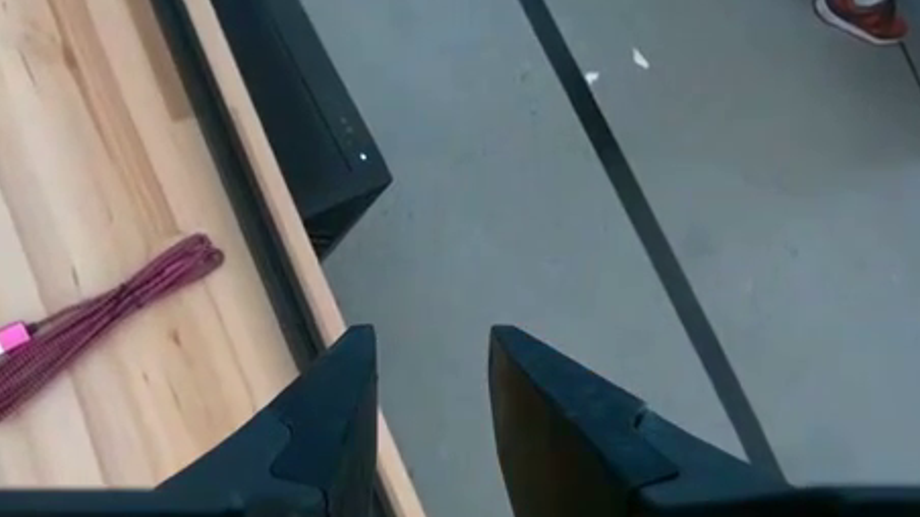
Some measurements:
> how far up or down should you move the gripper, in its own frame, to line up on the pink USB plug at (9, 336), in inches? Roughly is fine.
Move the gripper 6 inches down.
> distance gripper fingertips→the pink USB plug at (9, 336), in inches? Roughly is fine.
15 inches in a straight line.
